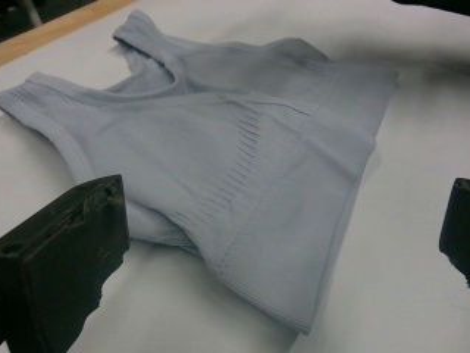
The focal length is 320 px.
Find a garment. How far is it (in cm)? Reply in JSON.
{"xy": [234, 130], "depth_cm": 24.3}
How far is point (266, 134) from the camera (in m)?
0.24
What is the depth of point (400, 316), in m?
0.19
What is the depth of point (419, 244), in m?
0.22
